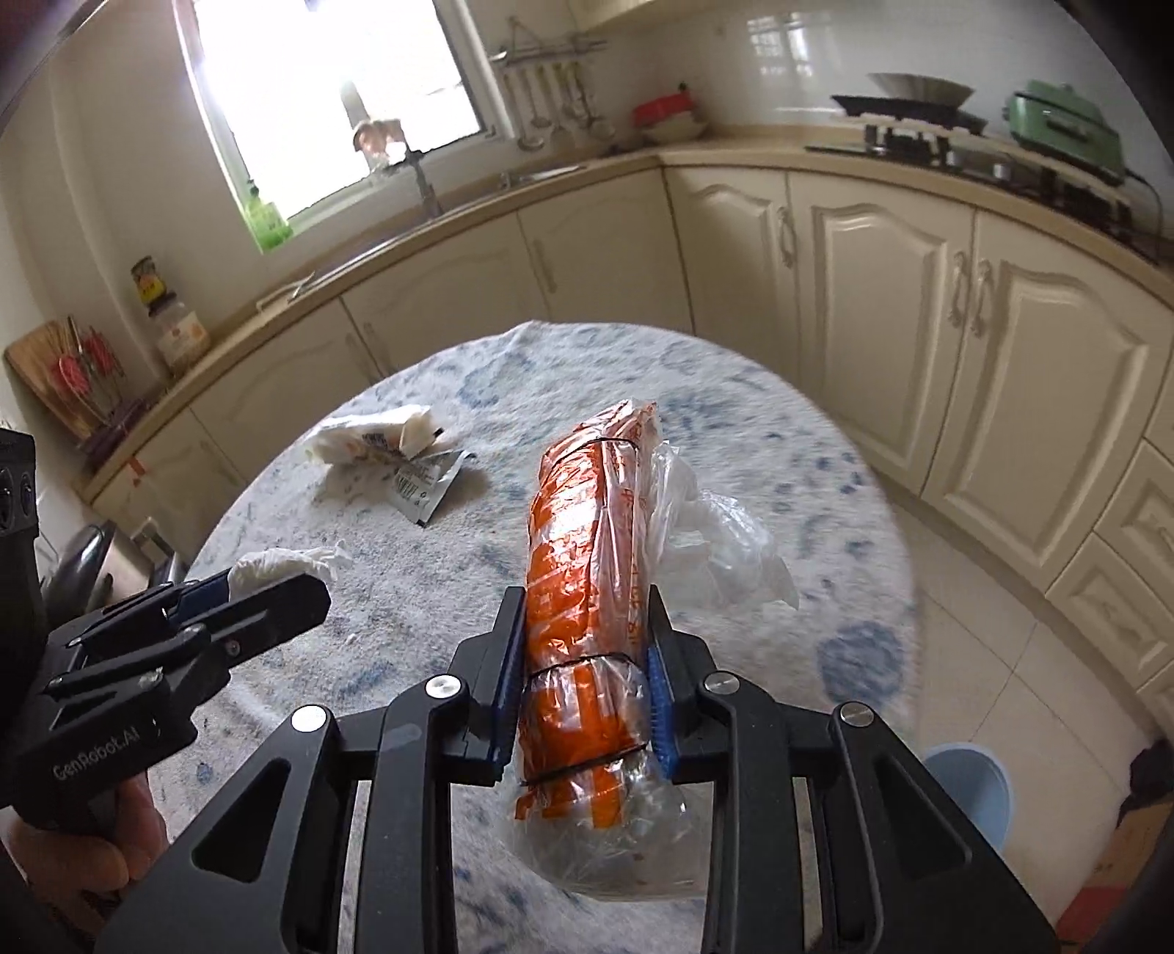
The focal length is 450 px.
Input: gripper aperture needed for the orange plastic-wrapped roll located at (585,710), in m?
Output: That'd be about 0.029m.
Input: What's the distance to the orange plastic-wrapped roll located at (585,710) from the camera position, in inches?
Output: That's 3.4in.
